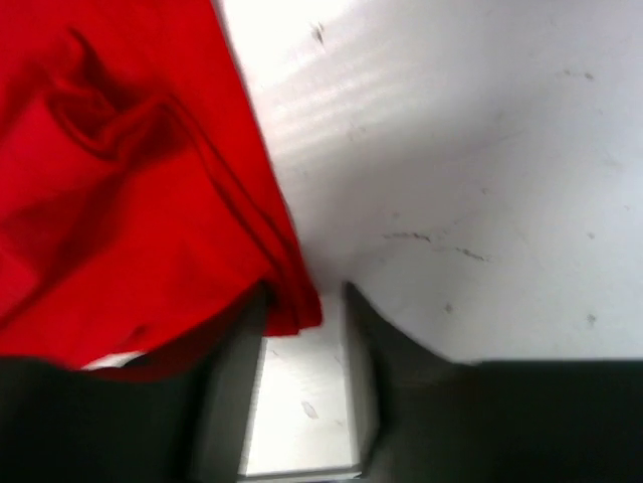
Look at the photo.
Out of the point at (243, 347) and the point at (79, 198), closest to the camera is the point at (243, 347).
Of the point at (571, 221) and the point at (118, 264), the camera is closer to the point at (571, 221).
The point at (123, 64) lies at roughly 10.8 centimetres from the camera.
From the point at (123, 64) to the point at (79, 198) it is 4.7 centimetres.
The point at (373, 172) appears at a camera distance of 12.0 centimetres.
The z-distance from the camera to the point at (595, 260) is 12.8 centimetres.
